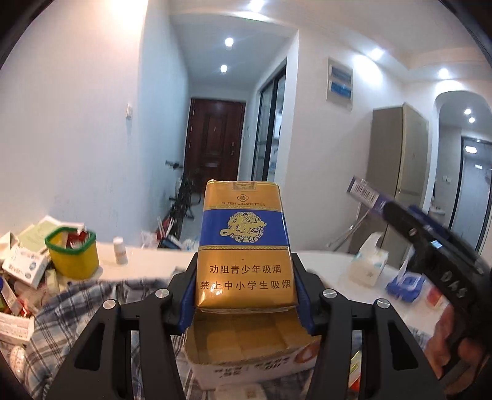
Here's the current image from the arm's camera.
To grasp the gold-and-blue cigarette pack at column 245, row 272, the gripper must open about 5.0 centimeters.
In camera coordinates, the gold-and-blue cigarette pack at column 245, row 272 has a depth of 9.2 centimeters.
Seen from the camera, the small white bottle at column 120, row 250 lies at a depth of 38.9 centimeters.
